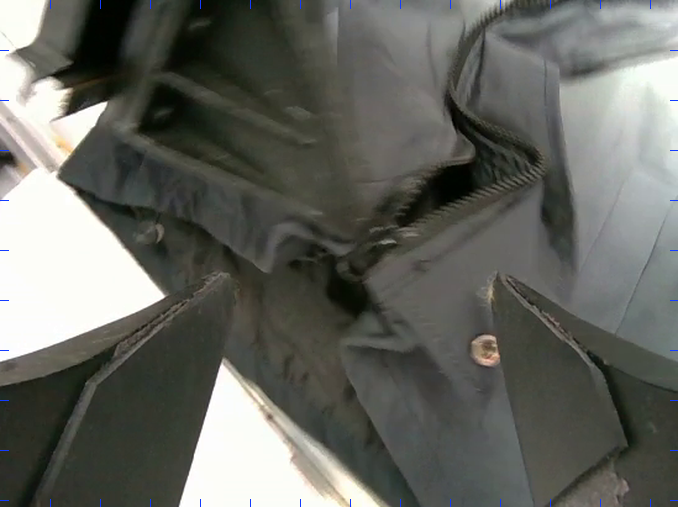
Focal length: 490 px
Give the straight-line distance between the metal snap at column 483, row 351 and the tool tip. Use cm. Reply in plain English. Estimated at 5.3 cm.
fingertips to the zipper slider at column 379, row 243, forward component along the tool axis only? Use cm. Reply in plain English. About 2.4 cm, forward only.
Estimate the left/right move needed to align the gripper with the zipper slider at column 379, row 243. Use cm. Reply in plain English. My estimate is 0.5 cm to the right.
